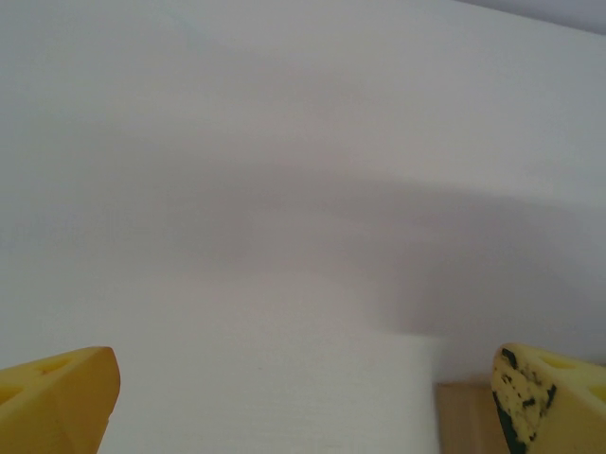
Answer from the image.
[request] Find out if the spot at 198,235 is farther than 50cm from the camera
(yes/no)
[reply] no
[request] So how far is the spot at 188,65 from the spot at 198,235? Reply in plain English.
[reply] That's roughly 15.8cm.
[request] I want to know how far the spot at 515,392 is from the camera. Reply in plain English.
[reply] Roughly 8.6cm from the viewpoint.
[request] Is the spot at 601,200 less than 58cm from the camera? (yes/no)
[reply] yes
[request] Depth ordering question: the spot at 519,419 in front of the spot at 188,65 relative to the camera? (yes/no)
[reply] yes
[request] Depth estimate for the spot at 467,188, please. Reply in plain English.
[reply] Roughly 33.3cm from the viewpoint.
